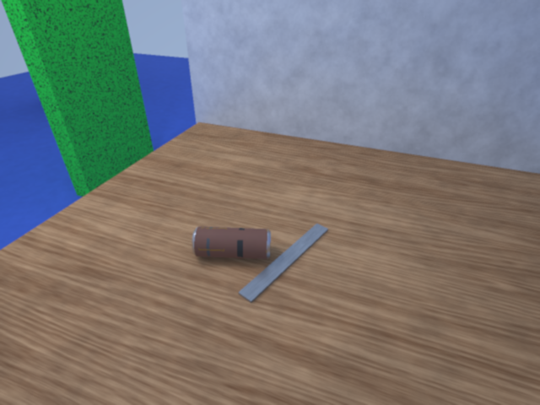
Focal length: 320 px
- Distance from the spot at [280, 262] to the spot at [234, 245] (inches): 3
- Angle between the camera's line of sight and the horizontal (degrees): 34
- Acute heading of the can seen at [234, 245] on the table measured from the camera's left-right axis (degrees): 2
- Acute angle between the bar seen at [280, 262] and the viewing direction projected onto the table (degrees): 39
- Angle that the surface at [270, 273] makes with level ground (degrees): 0
